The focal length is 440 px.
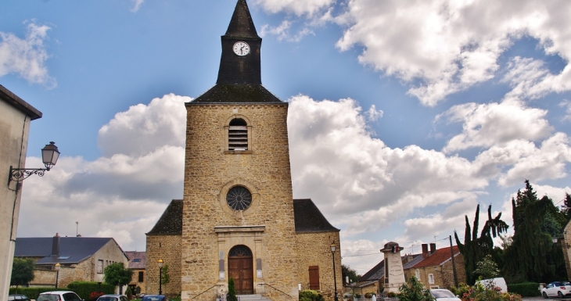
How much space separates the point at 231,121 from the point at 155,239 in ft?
31.6

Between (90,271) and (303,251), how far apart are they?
2227cm

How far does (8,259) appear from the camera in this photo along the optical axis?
27.1 ft

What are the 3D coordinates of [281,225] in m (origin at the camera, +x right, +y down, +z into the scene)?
(-0.15, 3.13, 18.34)

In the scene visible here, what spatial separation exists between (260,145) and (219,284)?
6.08m

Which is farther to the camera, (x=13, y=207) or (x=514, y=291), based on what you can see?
(x=514, y=291)

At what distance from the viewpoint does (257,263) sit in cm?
1777

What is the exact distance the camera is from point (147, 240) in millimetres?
24984

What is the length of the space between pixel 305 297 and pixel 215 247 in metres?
6.06

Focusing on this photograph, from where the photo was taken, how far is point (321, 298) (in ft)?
75.6

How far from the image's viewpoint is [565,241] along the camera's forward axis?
25234 millimetres

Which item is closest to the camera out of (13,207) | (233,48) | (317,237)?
(13,207)

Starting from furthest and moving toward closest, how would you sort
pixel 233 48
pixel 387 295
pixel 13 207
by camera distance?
1. pixel 233 48
2. pixel 387 295
3. pixel 13 207

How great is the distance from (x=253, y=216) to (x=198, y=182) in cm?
275

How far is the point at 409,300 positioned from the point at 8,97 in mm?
10574

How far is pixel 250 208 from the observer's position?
1848 cm

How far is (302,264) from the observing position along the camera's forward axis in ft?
84.1

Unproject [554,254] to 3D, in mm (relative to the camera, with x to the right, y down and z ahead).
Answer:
(15549, 6021, 25484)

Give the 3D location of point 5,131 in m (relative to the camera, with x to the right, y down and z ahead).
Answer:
(-5.32, -0.36, 8.38)

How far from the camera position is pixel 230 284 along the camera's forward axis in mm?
16047

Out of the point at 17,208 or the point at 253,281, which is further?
the point at 253,281

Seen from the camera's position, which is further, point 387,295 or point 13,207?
point 387,295

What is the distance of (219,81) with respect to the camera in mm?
21578
